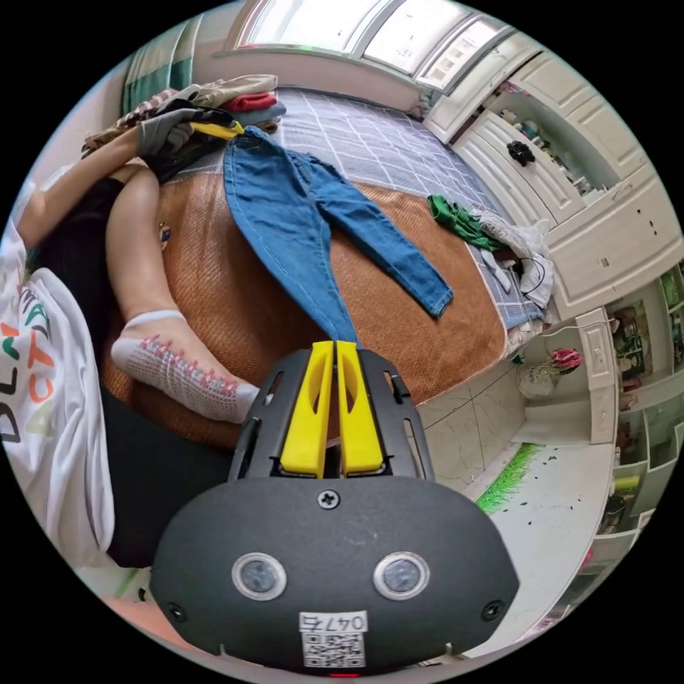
point (405, 209) camera range: 66.6cm
proximity winner point (434, 317) vs point (511, 323): point (434, 317)
less depth (point (289, 320) vs point (420, 366)): point (289, 320)
further back: point (484, 250) or point (192, 264): point (484, 250)
